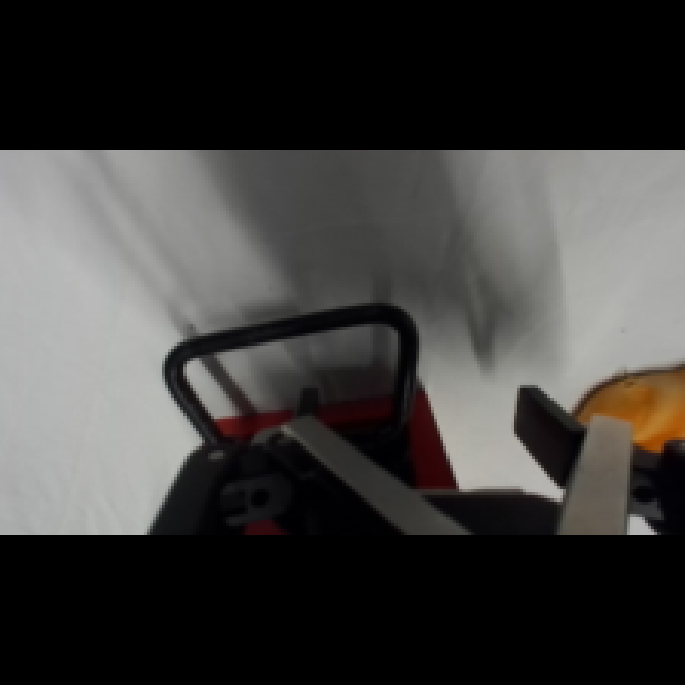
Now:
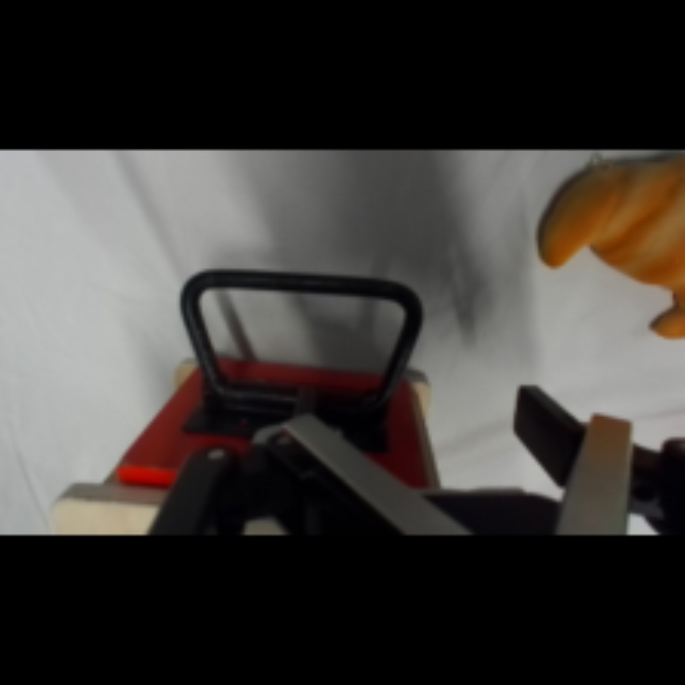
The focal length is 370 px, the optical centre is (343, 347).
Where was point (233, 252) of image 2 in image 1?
hidden
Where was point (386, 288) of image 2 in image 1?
moved
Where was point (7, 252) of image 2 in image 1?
[96, 477]
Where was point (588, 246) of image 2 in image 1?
hidden
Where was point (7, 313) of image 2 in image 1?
[98, 514]
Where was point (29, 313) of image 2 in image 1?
[116, 513]
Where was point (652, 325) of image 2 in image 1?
hidden
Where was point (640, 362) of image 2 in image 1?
hidden
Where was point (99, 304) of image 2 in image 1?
hidden
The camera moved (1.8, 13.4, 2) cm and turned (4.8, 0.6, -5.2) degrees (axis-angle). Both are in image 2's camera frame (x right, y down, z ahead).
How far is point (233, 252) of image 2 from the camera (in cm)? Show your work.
In image 1: hidden, so can't triangulate
Depth by eye ≈ 19.2 cm
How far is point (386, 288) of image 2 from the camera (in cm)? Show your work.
In image 1: it moved, so can't triangulate
Depth by eye ≈ 14.7 cm
